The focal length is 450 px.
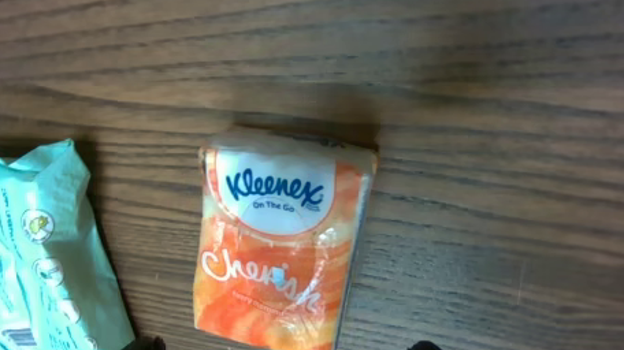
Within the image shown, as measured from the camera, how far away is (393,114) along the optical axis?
0.14 metres

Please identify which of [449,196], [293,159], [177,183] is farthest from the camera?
[177,183]

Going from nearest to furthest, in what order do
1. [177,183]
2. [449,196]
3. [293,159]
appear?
[293,159], [449,196], [177,183]

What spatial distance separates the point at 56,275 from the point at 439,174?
5.60 inches

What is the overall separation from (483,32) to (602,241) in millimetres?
75

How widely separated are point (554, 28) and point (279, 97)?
0.264 ft

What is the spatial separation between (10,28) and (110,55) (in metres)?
0.04

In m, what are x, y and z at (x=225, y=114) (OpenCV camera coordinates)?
(-0.030, -0.021, 0.154)

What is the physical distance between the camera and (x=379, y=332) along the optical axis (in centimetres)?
17.1

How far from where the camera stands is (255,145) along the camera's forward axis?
0.436 ft

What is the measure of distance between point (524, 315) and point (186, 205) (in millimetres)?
129

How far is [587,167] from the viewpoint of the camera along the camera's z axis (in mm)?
134

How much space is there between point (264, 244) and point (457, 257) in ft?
0.22

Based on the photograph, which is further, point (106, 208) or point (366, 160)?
point (106, 208)

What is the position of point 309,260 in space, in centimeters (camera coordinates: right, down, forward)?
(-0.1, 2.6, 13.2)

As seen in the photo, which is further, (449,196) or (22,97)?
(22,97)

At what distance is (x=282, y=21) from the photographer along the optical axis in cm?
13.9

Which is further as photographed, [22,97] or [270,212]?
[22,97]

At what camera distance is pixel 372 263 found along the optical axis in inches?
6.34

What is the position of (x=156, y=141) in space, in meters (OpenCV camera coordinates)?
(-0.058, -0.012, 0.164)

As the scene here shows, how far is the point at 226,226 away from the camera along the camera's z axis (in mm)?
136

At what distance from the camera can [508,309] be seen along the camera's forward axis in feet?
0.51

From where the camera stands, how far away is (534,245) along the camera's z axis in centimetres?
14.6
